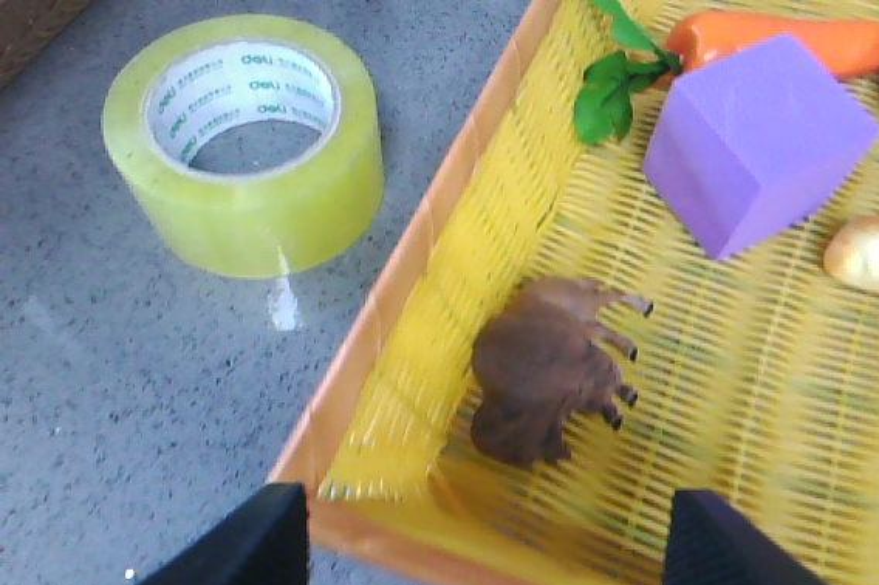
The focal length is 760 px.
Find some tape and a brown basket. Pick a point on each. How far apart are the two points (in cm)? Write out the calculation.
Tape: pixel (214, 76), depth: about 34.2 cm
Brown basket: pixel (25, 30), depth: about 36.8 cm
Difference in the image plane: about 10.5 cm
Depth difference = 36.8 - 34.2 = 2.6 cm
Straight-line distance = sqrt(difference in the image plane^2 + depth difference^2) = sqrt(10.5^2 + 2.6^2) = 10.8 cm
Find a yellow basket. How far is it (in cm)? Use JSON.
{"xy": [790, 386], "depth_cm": 30.8}
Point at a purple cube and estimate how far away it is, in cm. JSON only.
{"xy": [762, 135], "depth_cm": 29.6}
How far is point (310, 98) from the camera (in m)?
0.35
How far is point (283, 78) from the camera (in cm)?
35.0
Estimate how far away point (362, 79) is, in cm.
32.8
